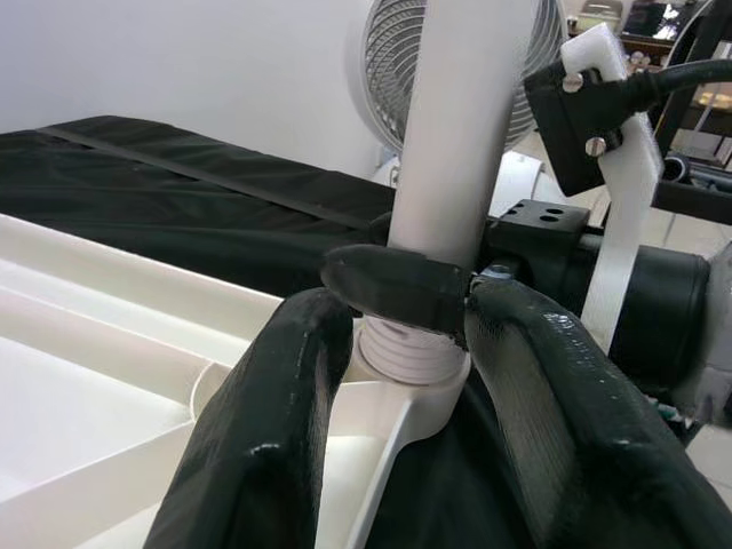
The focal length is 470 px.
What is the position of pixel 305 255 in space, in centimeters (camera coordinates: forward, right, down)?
(32.9, -4.5, -1.2)

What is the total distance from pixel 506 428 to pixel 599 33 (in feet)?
0.384

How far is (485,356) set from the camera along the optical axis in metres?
0.088

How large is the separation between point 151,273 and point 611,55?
0.773 feet

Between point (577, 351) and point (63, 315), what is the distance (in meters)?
0.260

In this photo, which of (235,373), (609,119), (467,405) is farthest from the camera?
(467,405)

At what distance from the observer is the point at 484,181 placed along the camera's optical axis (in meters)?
0.167

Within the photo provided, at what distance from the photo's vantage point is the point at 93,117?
0.544 m

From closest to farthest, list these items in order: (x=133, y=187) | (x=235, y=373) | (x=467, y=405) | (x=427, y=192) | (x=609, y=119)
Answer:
(x=235, y=373) < (x=609, y=119) < (x=427, y=192) < (x=467, y=405) < (x=133, y=187)

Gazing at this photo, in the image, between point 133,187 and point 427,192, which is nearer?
point 427,192

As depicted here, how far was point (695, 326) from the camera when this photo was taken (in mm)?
139

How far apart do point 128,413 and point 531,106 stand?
0.209 m

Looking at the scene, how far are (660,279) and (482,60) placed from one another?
9.2 cm

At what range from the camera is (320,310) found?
0.272 feet

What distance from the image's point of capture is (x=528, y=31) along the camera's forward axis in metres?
0.149

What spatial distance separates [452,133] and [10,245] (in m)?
0.263

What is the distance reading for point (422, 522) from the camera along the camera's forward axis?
0.591 feet

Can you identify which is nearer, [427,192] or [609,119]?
[609,119]

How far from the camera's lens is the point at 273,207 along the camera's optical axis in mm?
399

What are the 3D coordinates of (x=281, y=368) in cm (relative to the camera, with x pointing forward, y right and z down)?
(6.5, -1.2, 1.4)

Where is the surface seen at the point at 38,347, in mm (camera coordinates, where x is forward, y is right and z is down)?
(233, -171, 39)

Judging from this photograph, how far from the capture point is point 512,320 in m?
0.075

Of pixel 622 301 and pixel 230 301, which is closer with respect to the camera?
pixel 622 301
